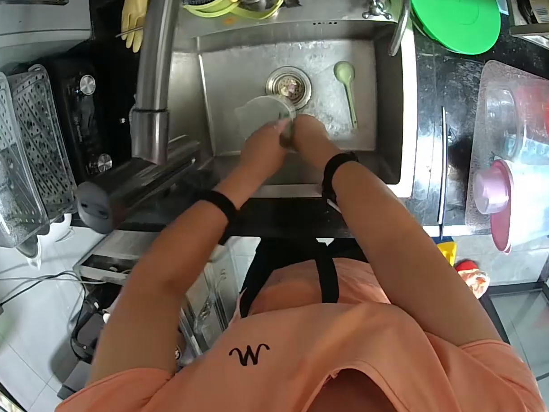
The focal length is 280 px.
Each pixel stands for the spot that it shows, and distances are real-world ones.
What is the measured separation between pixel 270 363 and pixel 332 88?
1.899ft

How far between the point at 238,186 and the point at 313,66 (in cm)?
36.5

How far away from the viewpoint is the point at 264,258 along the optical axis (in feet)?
2.231

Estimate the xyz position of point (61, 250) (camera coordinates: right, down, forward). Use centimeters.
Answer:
(-76.2, 16.5, 76.7)

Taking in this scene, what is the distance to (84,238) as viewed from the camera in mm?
881

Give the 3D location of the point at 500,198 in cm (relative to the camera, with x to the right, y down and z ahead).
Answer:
(37.7, -1.2, 34.2)

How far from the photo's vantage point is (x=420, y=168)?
462 mm

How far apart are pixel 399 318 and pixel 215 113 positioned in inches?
24.25

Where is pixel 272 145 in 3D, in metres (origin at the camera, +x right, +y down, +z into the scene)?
(-0.003, -0.103, 0.466)

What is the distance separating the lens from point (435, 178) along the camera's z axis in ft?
1.516

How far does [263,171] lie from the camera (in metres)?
0.445

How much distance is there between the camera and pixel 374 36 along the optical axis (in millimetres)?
496

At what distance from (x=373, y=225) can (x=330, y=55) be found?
1.391 feet

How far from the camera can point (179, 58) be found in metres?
0.514

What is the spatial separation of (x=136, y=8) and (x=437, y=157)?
637 millimetres

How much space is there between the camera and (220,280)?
1350 mm

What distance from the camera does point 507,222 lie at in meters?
0.345

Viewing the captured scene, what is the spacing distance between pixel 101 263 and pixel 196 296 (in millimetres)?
432
